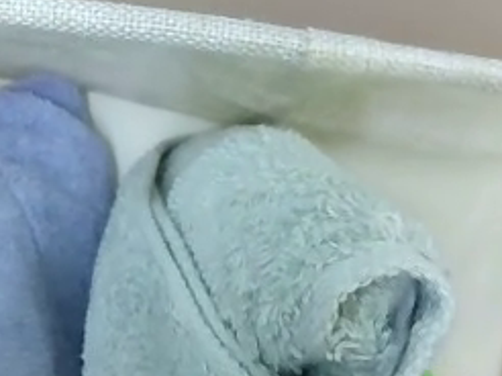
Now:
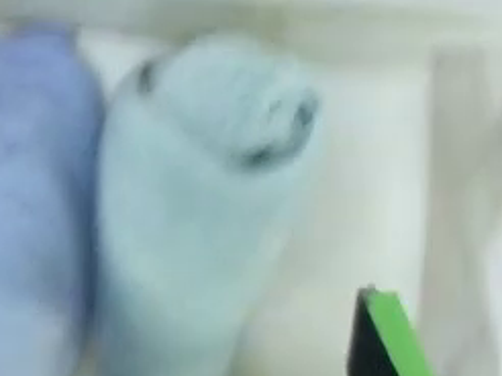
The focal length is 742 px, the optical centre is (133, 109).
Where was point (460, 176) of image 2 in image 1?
out of view
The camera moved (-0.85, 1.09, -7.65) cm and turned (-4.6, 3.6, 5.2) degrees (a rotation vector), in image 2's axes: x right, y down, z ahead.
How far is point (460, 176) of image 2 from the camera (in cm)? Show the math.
Same point in image 1: out of view, so can't triangulate
Depth ≈ 33.1 cm
